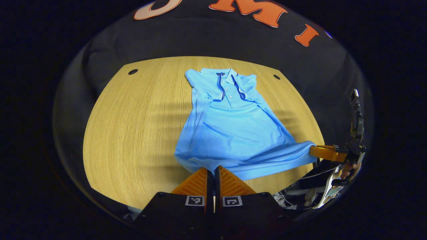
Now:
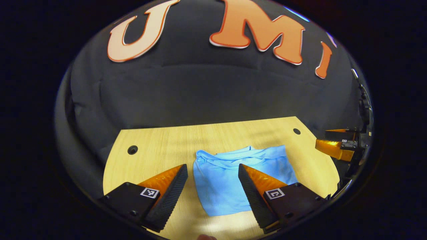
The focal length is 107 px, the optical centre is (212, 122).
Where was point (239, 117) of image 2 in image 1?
[225, 55]
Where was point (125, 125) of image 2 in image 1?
[130, 60]
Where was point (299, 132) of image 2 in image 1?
[278, 78]
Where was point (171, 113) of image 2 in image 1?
[173, 46]
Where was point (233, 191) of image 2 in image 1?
[211, 91]
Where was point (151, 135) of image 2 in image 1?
[153, 64]
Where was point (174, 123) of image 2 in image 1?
[173, 55]
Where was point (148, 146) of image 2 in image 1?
[149, 69]
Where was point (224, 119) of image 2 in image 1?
[213, 55]
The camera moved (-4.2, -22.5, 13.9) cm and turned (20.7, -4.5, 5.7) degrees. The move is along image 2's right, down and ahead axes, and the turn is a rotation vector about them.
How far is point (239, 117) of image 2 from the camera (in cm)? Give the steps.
Match in image 1: (225, 55)
Lens distortion: too large to triangulate
Estimated depth: about 49.6 cm
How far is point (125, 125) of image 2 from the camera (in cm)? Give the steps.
Match in image 1: (130, 60)
Lens distortion: too large to triangulate
Estimated depth: about 42.5 cm
